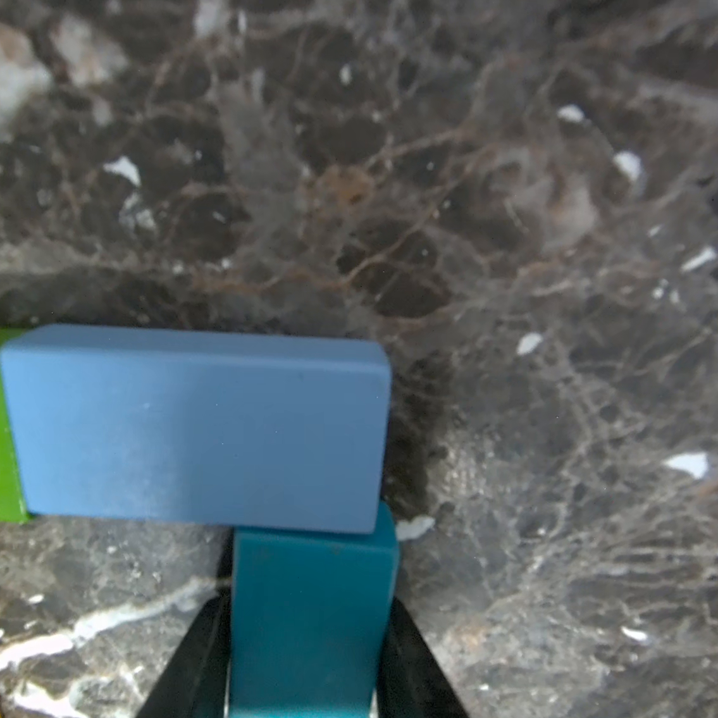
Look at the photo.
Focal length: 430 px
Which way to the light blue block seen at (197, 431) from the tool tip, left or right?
left
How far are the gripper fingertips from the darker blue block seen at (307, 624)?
approx. 0.019 m
